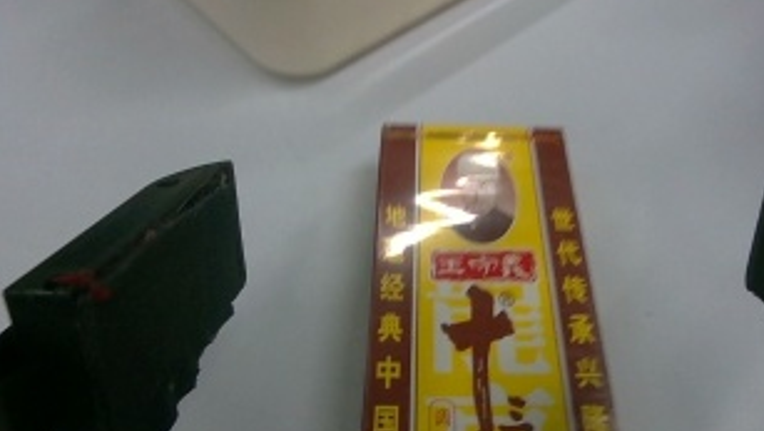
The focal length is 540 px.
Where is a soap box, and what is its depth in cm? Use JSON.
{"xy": [486, 384], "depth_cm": 12.6}
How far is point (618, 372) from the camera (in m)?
0.153
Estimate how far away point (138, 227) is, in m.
0.066
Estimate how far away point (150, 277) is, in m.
0.065
